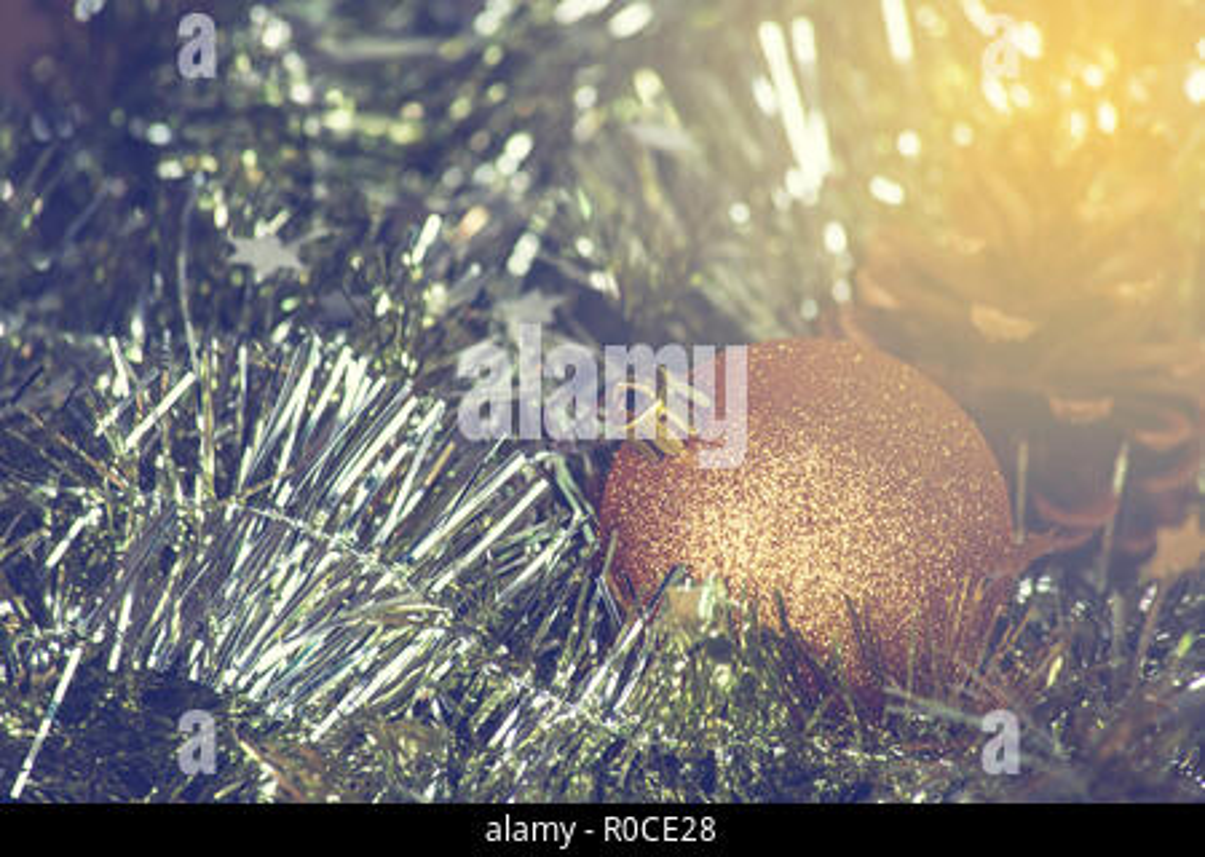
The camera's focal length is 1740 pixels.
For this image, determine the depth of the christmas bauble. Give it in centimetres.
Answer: 25.0 cm
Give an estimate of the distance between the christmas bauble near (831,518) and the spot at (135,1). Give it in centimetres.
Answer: 14.8 cm
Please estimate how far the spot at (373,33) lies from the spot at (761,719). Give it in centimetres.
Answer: 14.3 cm
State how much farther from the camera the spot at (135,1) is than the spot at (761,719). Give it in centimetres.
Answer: 5.1 cm
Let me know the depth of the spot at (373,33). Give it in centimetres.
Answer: 30.9 cm
